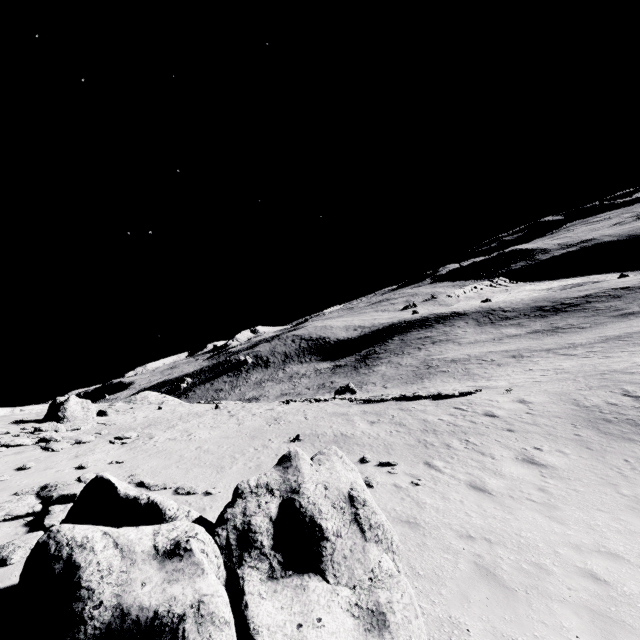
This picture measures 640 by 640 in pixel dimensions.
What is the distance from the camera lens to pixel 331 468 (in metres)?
7.26

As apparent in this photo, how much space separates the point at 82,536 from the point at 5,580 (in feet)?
14.7

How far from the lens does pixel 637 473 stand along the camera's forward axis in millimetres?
10727

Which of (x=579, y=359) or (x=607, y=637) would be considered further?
(x=579, y=359)

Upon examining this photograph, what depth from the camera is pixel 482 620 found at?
5547 millimetres

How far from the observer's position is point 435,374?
141 ft

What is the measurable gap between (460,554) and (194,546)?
601cm

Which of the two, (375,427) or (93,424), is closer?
(375,427)

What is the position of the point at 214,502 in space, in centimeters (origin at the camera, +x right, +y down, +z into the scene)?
(-338, 585, 1027)

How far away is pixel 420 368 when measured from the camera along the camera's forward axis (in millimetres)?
48438

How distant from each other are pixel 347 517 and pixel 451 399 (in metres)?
18.3

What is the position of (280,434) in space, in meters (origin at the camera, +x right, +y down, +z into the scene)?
(-2.29, 6.63, 18.53)

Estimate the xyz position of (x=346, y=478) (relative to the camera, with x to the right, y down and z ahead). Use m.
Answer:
(0.59, 3.55, 7.17)

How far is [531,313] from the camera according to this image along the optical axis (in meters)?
67.5

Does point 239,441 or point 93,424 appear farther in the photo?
point 93,424

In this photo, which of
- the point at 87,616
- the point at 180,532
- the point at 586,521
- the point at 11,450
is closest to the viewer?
the point at 87,616

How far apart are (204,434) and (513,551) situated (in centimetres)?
1720

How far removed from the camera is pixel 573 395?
18.4 metres

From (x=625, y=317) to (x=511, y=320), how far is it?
21.0m

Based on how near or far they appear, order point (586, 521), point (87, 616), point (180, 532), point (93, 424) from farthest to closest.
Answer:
1. point (93, 424)
2. point (586, 521)
3. point (180, 532)
4. point (87, 616)

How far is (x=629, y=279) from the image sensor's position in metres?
67.4

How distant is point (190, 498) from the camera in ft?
34.7

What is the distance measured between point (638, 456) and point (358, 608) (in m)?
12.8
